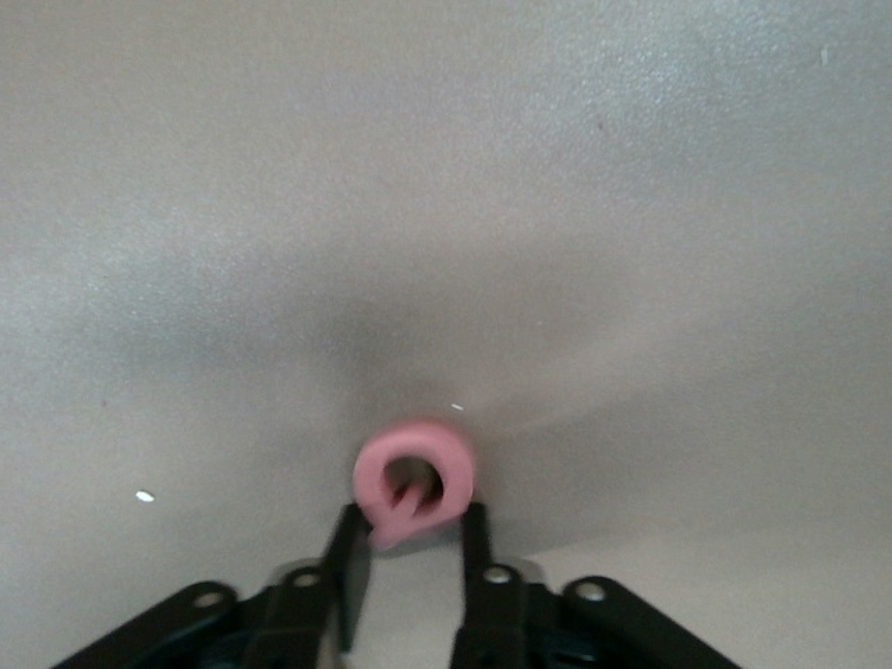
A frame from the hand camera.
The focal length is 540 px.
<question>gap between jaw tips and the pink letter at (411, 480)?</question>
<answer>about 2.2 cm</answer>
